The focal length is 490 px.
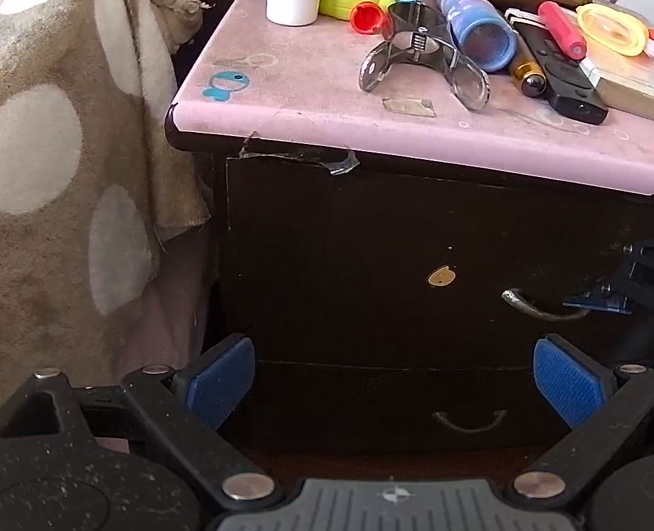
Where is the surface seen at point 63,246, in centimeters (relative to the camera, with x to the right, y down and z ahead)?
(-12.8, -0.7, 21.5)

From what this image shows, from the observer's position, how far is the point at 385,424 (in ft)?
1.596

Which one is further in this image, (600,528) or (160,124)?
(160,124)

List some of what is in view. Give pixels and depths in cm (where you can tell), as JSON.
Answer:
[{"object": "spotted blanket", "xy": [4, 150], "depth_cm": 18.0}, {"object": "clear clamp", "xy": [424, 57]}, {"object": "black remote", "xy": [563, 78], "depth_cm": 24.6}, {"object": "blue tube", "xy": [477, 22], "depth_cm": 24.1}, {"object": "curved metal handle", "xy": [535, 311], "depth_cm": 30.8}]

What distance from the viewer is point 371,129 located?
0.714 feet

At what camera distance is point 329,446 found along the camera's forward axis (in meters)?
0.550

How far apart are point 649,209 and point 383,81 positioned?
17.8 cm

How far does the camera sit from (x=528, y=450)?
1.924 feet

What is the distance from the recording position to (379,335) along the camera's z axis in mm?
357

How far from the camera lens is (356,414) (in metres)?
0.465

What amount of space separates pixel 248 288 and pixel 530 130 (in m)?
0.199

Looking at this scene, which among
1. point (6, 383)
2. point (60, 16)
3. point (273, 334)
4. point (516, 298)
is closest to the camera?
point (6, 383)

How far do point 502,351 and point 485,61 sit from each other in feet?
0.743

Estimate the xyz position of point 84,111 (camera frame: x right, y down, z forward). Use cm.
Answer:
(-13.6, -8.0, 23.9)

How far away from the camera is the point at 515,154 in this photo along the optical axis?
0.223m

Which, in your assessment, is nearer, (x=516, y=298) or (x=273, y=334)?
(x=516, y=298)

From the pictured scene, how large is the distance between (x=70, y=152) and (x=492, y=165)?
0.213 meters

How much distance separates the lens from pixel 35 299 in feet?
0.628
